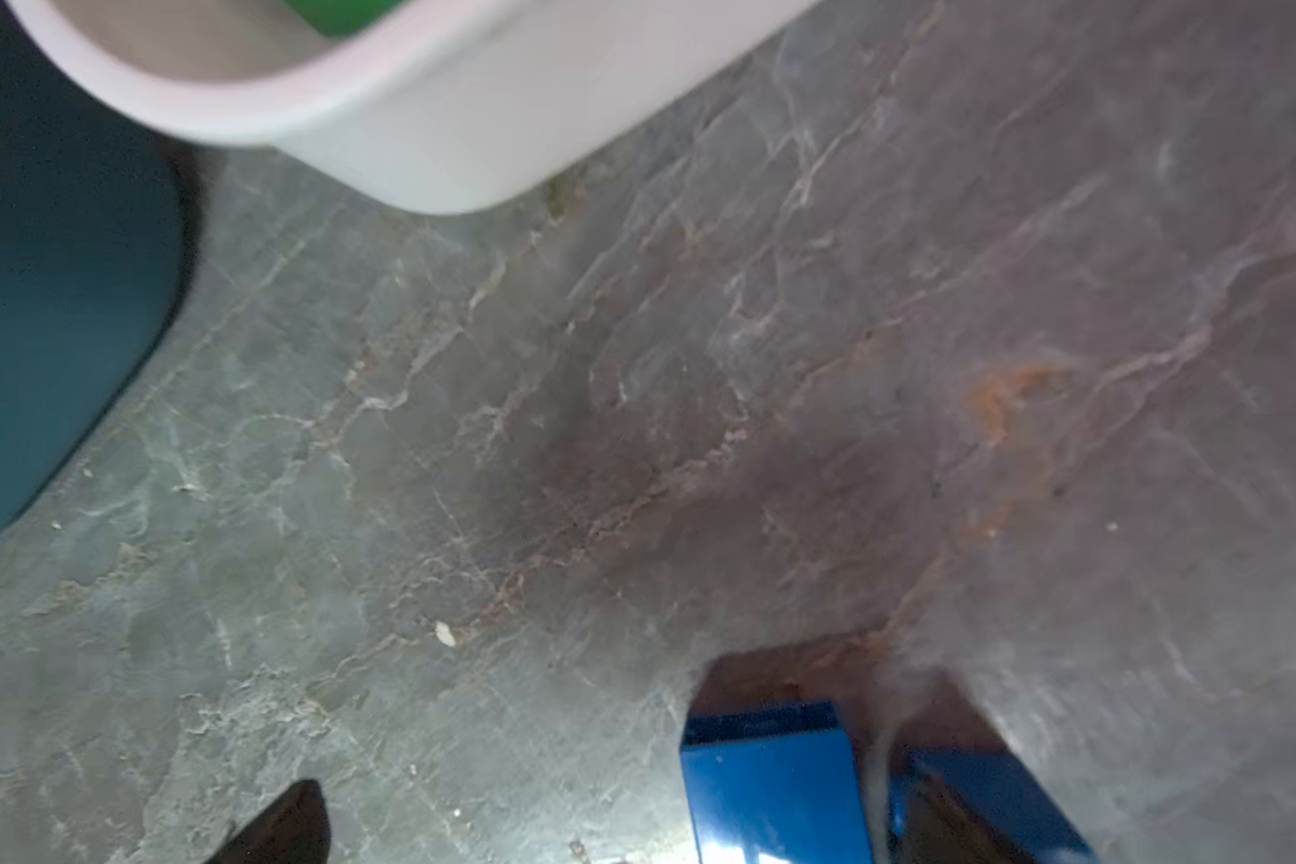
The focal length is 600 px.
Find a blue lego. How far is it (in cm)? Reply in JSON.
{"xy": [768, 764], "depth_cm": 11.2}
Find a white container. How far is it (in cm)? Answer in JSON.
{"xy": [524, 59], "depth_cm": 8.4}
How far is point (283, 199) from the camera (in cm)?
15.0
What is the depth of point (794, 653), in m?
0.126
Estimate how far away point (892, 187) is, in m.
0.120
